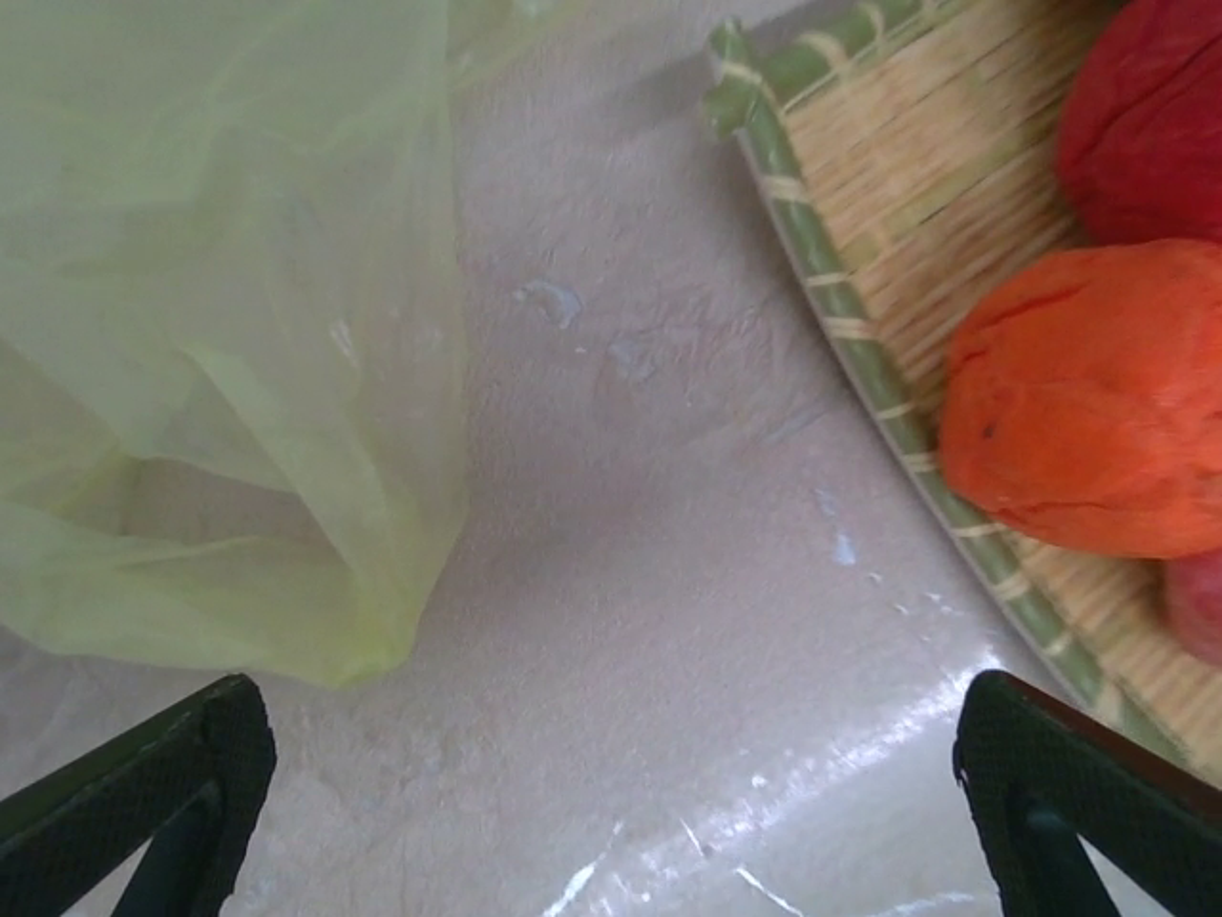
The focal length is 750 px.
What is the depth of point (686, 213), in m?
0.173
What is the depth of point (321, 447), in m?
0.163
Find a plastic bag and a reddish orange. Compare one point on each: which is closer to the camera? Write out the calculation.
Plastic bag: pixel (235, 354), depth ≈ 16.3 cm
Reddish orange: pixel (1083, 396), depth ≈ 12.3 cm
Comparison: 12.3 < 16.3
Answer: reddish orange
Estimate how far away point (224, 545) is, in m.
0.163
